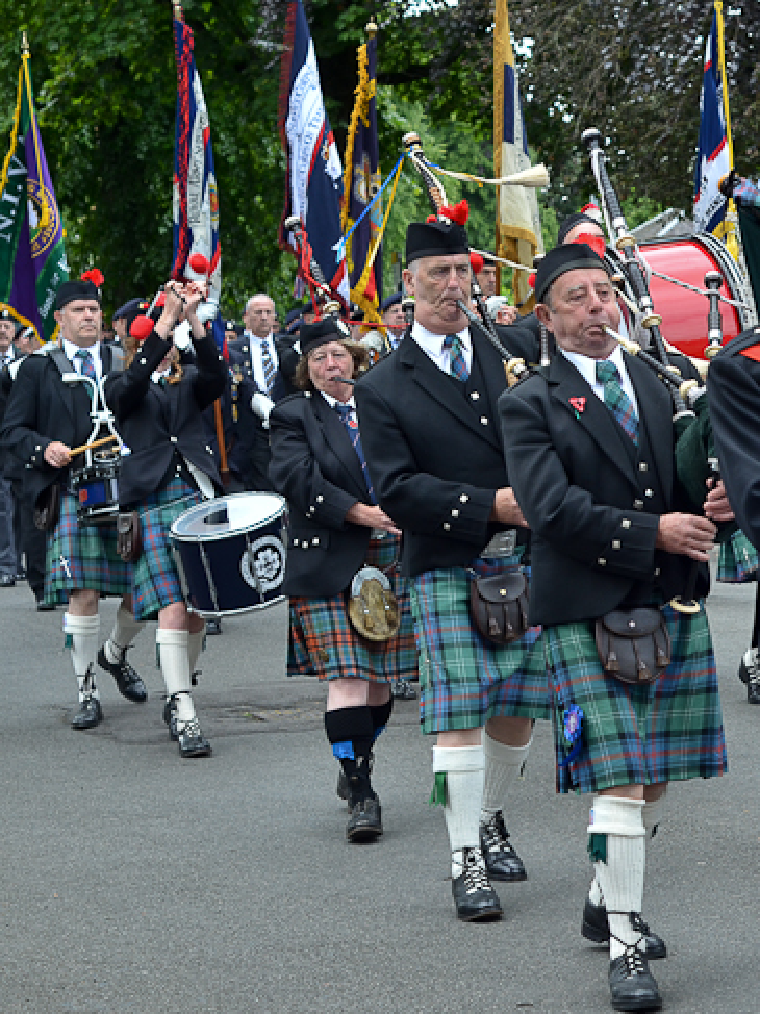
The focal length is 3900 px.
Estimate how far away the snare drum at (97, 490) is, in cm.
1800.0
